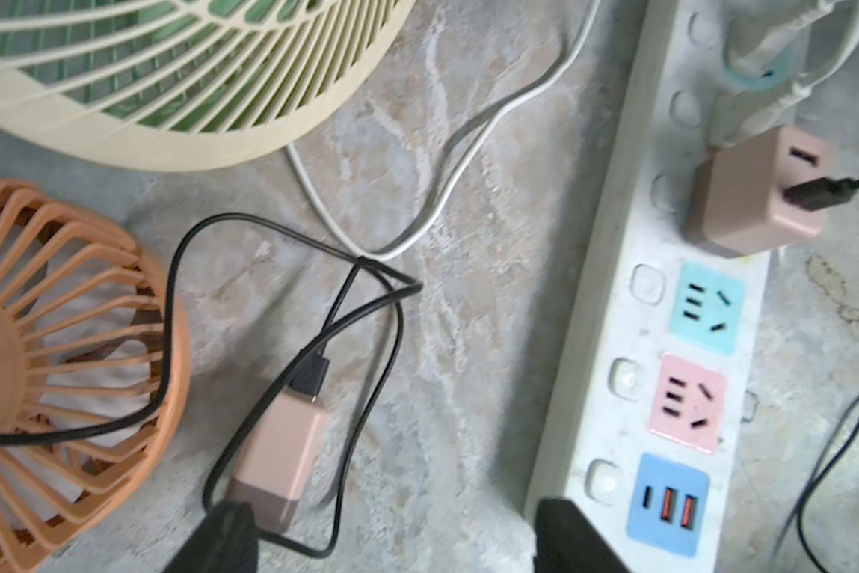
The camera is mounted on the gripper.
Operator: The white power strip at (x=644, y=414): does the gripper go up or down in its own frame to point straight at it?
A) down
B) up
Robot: A)
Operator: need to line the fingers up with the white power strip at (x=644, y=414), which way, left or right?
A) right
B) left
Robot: A)
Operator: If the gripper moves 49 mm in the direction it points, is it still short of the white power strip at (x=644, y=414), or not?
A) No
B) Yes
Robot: B)
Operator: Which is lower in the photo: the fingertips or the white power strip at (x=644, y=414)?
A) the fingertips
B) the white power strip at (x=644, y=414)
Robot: A)
